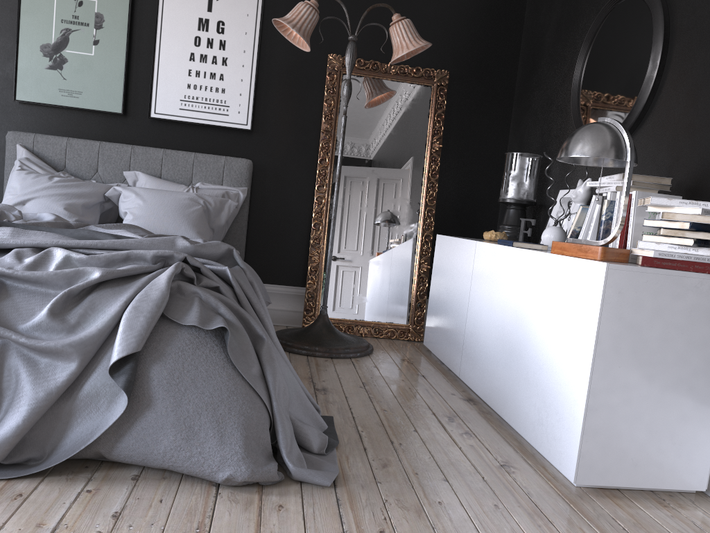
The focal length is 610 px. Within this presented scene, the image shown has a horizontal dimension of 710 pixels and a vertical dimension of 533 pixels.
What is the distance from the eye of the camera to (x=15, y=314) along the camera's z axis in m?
2.15

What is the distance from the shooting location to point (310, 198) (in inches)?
196

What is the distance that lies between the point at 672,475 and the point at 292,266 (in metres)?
3.28

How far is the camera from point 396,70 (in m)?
4.90

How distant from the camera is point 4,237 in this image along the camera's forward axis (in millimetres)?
2570

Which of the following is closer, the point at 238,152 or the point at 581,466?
the point at 581,466

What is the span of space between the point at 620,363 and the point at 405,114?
3164mm

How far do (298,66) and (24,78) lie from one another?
203 cm

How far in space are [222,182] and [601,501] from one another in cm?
347

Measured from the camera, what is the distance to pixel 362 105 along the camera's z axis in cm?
489

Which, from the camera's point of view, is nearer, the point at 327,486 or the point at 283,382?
the point at 327,486

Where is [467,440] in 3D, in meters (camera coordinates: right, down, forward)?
(0.51, 0.73, 2.80)

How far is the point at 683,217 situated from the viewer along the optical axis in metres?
2.30

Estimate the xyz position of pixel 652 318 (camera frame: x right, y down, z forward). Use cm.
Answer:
(110, 15, 228)

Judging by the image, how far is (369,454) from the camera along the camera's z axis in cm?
250

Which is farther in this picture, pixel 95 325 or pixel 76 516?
pixel 95 325

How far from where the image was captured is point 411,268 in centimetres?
498

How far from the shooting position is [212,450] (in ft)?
6.77

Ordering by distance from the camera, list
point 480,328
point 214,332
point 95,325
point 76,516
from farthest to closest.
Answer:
point 480,328
point 214,332
point 95,325
point 76,516

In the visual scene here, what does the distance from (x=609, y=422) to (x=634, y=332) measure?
35cm

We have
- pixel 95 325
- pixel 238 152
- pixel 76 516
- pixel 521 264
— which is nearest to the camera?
pixel 76 516

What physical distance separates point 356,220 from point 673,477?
121 inches

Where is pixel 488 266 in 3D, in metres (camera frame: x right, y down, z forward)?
(0.75, -0.07, 3.44)
